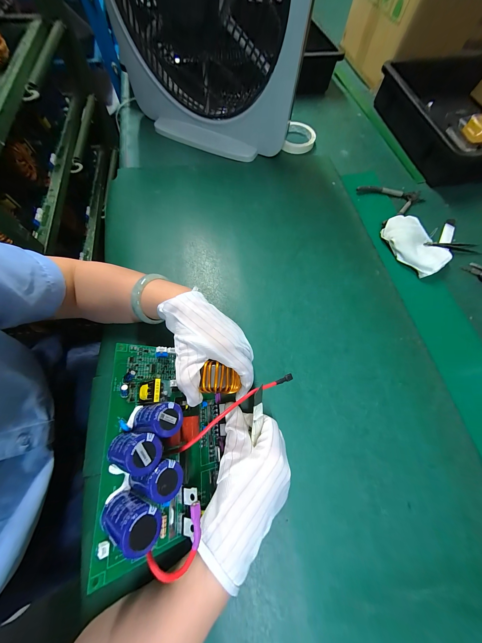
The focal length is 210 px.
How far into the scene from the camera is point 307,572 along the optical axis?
24.1cm

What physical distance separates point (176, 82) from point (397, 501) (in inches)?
32.41

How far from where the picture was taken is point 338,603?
0.762 ft

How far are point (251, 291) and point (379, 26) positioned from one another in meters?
0.855

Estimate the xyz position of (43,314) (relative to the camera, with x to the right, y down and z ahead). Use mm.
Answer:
(-250, -9, 267)

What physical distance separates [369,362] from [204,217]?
0.399 meters

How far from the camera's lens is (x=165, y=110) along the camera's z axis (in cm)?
46.4

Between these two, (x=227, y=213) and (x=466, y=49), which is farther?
(x=466, y=49)

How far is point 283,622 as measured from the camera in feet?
0.741

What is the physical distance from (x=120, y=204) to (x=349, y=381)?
1.699 feet

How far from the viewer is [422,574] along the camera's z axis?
0.243 m

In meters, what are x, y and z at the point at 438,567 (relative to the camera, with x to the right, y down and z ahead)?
(0.230, 0.286, 0.245)

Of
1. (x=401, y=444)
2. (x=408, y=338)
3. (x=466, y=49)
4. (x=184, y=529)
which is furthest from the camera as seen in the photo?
(x=466, y=49)

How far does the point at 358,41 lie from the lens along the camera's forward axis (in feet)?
2.230

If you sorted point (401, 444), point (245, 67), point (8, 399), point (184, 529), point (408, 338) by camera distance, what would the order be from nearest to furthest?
point (184, 529)
point (8, 399)
point (401, 444)
point (408, 338)
point (245, 67)

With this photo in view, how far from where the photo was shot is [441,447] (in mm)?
291

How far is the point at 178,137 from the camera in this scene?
0.491m

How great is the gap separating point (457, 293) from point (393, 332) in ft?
0.517

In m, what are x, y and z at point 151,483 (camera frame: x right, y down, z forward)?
(-0.073, 0.131, 0.171)

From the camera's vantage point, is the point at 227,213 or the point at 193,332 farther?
the point at 227,213

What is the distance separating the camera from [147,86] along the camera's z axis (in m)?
0.438

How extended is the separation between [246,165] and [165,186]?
0.193 meters

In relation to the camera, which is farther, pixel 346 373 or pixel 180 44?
pixel 180 44
